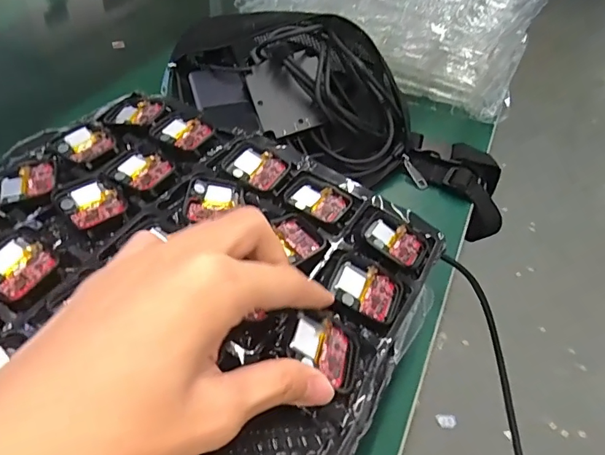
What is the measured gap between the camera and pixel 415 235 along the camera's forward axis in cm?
32.0

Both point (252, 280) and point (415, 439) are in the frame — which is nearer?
point (252, 280)

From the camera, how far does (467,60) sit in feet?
1.829

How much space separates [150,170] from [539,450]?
1141mm

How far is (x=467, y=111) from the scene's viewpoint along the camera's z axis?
61.3 centimetres

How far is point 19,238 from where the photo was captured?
0.275 metres

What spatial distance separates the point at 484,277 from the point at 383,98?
1064 millimetres

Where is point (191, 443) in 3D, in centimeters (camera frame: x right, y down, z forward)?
(-3.8, 7.5, 16.2)

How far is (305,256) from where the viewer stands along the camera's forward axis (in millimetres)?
290

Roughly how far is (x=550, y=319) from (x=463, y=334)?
11.88 inches

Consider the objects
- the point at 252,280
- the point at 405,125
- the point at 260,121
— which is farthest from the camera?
the point at 405,125

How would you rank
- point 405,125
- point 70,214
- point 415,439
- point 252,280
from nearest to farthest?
point 252,280, point 70,214, point 405,125, point 415,439

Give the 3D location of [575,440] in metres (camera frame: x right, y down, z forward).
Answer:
(0.614, 0.480, 1.070)

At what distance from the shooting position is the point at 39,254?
0.269 m

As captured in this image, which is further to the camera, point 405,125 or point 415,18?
point 415,18

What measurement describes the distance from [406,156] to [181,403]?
397mm

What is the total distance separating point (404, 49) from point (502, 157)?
2299mm

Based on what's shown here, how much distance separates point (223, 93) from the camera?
48.0cm

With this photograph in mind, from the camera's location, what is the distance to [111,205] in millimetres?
298

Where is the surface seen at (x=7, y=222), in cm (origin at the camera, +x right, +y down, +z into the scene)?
(-18.3, -0.3, 28.8)

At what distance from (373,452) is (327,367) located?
0.330 ft

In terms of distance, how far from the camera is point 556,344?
4.075 feet

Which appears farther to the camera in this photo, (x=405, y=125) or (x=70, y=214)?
(x=405, y=125)
